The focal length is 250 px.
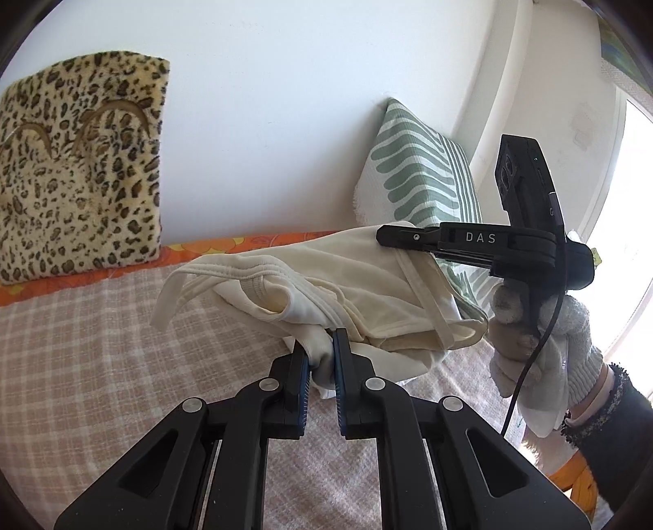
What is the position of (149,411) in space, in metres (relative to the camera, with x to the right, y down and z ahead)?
(-0.173, 0.142, 0.177)

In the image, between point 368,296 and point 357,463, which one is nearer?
point 368,296

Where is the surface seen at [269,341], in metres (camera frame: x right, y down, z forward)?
(-0.068, 0.092, 0.309)

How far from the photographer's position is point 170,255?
1.267ft

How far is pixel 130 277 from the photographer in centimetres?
30.4

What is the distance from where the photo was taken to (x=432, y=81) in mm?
635

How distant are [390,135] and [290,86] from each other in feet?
1.031

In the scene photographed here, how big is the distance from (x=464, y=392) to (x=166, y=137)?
669mm

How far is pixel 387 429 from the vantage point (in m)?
0.056

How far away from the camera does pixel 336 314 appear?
0.414ft

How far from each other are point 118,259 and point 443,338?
0.444m

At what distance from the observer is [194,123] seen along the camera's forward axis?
0.364 m

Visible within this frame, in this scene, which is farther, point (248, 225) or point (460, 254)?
point (248, 225)

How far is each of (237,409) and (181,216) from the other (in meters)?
0.495

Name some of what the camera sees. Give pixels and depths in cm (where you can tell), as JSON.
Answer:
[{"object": "cream garment", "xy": [352, 285], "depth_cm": 17.5}, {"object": "checked bedspread", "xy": [102, 346]}]

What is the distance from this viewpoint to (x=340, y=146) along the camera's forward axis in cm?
60.7

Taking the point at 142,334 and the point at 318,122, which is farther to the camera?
the point at 318,122

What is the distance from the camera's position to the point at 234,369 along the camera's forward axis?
0.258m
